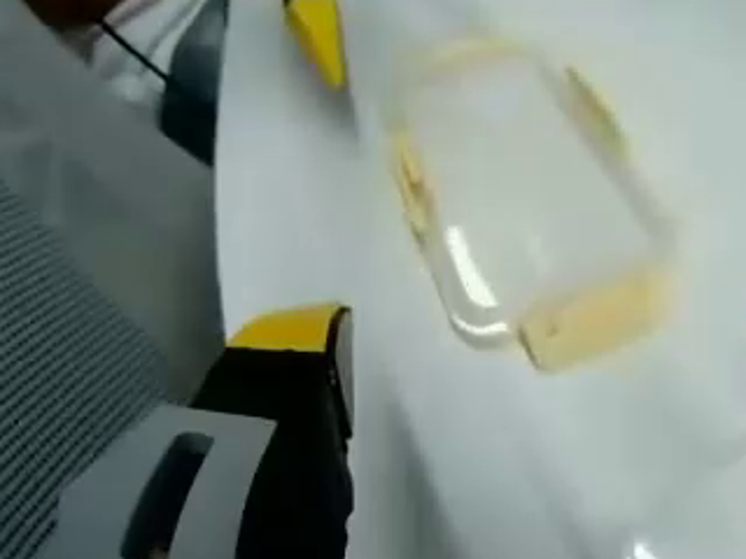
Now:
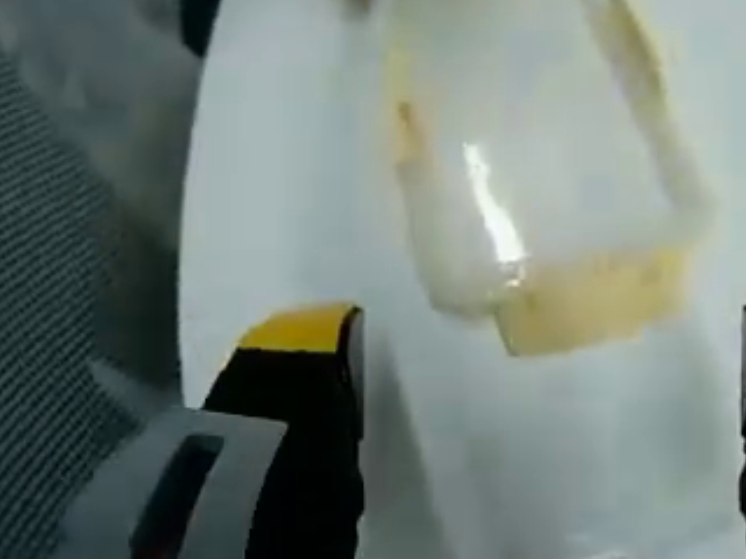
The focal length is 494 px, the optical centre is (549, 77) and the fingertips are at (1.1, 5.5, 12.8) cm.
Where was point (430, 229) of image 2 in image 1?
[451, 278]
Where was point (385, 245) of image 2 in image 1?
[414, 299]
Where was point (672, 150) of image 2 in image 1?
[637, 189]
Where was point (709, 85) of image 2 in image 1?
[662, 132]
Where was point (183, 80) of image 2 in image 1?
[195, 186]
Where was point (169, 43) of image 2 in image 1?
[176, 150]
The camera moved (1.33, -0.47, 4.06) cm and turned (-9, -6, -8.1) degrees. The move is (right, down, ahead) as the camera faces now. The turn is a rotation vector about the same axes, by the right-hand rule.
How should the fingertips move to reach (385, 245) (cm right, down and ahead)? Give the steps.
In image 1: (414, 299)
Lens distortion: large, but it has little effect on this depth
Without the rotation = (414, 299) rotated by (9, 6, 8.1) degrees = (451, 192)
Shift in x = 451 − 385 = 66 px
Pixels from centre = 451 − 549 = -98 px
Depth = (focal length × move right − pixels from centre × move ahead) ÷ shift = (494 × 1.33 − (-98) × 4.06) ÷ 66 = (657.02 − (-397.88)) ÷ 66 = 1054.9 ÷ 66 = 16.0 cm
Right of the camera ≈ -5.8 cm
Down from the camera ≈ 6.0 cm
Offset = (right, down, depth) − fingertips = (-5.8, 6.0, 16.0) − (1.1, 5.5, 12.8) = (-6.9, 0.5, 3.2) cm
Between the fingers? no
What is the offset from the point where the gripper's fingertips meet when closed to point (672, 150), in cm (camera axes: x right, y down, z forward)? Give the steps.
In image 1: (637, 189)
Lens distortion: too large to triangulate
Depth ≈ 20.2 cm
Right of the camera ≈ 5.2 cm
Down from the camera ≈ 3.1 cm
Offset = (right, down, depth) − fingertips = (5.2, 3.1, 20.2) − (1.1, 5.5, 12.8) = (4.1, -2.4, 7.4) cm
Between the fingers? no
